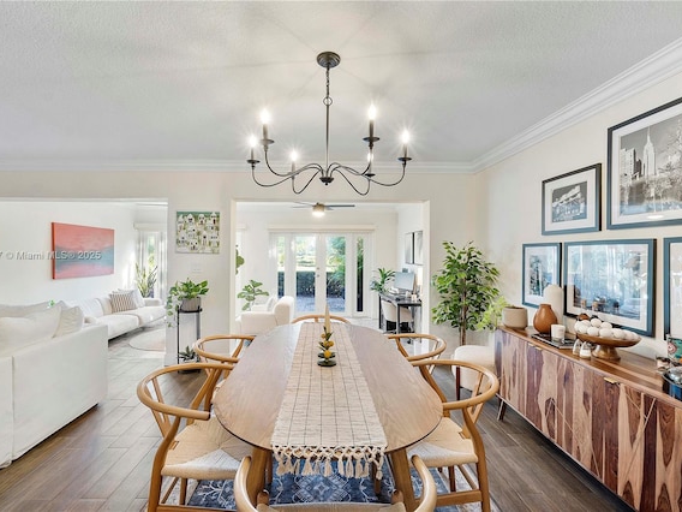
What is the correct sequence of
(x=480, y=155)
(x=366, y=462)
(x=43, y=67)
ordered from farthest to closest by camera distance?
1. (x=480, y=155)
2. (x=43, y=67)
3. (x=366, y=462)

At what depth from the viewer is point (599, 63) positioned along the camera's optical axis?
2.10m

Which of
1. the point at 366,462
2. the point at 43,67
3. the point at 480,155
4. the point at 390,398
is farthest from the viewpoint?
the point at 480,155

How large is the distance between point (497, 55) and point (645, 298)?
1.66 meters

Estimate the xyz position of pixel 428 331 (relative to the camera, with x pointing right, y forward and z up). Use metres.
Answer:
(1.07, 4.44, -0.93)

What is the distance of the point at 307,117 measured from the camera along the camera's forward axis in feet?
9.30

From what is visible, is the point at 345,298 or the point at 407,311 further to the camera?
the point at 345,298

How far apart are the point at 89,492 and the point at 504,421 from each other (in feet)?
9.62

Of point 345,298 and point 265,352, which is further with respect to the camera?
point 345,298

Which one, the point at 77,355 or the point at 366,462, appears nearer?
the point at 366,462

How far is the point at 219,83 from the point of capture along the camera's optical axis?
2.27 m

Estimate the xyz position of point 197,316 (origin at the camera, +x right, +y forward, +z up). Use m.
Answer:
(-1.69, 4.15, -0.71)

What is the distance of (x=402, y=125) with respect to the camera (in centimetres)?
301

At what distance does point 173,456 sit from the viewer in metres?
1.54

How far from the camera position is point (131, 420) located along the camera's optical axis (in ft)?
9.49

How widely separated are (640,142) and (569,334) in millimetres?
1387

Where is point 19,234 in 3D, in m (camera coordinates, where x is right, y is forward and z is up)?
(-4.51, 4.88, 0.29)

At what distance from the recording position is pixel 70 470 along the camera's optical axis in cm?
219

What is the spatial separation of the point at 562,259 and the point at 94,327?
399 cm

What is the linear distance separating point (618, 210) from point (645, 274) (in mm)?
452

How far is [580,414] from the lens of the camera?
2069 millimetres

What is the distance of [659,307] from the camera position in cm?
209

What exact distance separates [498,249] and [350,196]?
5.84 feet
